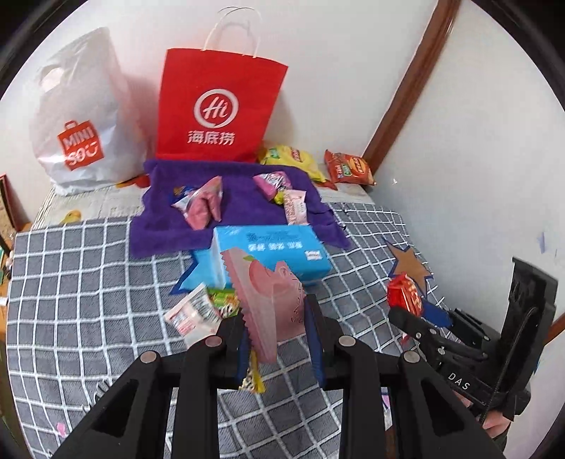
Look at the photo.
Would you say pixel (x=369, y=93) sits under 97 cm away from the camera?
Yes
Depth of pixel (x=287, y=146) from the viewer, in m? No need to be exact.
Estimated at 0.57 m.
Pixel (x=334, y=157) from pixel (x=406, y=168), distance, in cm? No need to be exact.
That's roughly 26 cm.
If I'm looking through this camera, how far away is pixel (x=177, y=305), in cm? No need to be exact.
That's 23 cm.
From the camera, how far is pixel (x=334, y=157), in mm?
Approximately 633 mm.
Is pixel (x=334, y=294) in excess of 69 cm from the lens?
No
